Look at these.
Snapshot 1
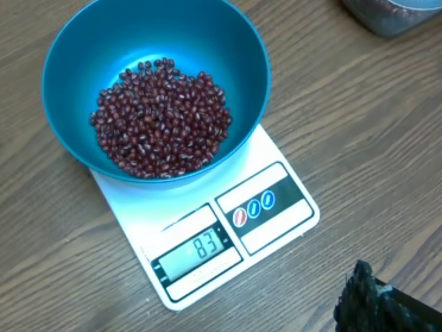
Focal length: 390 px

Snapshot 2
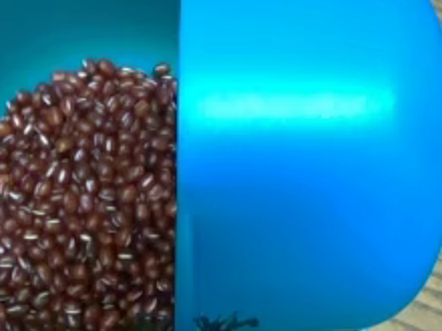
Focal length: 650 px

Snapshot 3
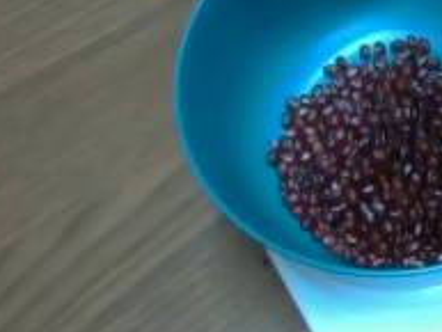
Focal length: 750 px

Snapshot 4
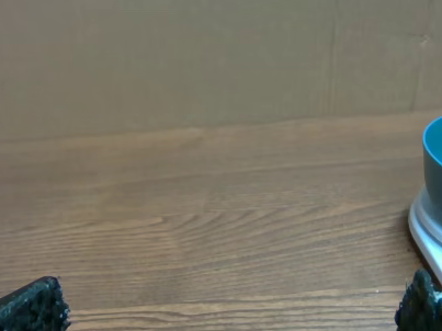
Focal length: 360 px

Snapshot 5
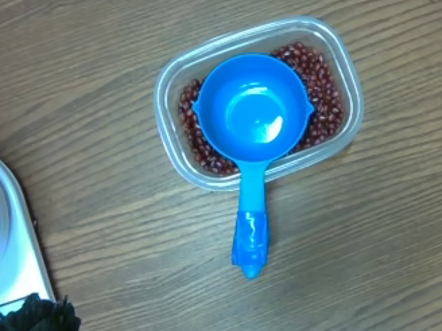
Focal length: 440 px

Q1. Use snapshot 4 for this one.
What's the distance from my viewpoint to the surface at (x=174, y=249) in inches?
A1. Around 14.1 in.

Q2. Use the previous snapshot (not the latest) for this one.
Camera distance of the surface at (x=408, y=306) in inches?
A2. Its depth is about 3.7 in.

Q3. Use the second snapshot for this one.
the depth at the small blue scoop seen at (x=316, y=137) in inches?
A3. 4.0 in from the camera.

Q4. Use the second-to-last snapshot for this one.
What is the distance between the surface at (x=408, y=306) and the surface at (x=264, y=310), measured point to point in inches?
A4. 8.1 in

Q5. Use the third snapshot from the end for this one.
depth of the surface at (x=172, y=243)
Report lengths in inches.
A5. Somewhere near 15.3 in.

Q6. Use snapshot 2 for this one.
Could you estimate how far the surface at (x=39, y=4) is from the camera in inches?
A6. Looks like 8.7 in.

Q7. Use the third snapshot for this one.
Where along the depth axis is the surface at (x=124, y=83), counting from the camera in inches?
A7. 17.2 in from the camera.

